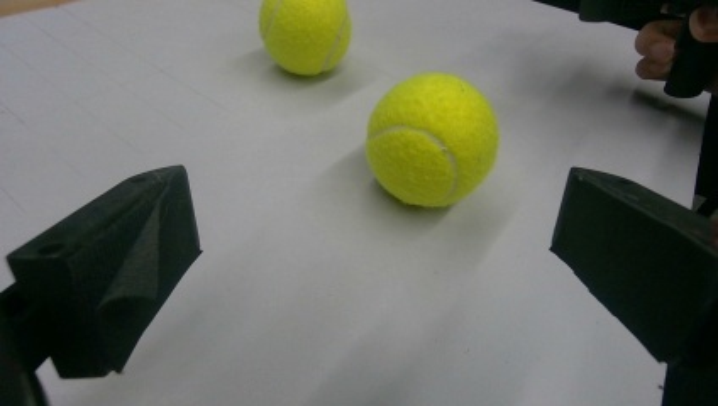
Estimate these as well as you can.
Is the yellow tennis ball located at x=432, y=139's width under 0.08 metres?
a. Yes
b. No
a
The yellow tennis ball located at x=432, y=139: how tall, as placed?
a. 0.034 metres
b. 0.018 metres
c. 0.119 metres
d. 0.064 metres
d
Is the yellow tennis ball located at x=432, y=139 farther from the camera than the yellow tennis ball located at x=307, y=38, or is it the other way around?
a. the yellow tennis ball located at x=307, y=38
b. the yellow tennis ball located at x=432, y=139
a
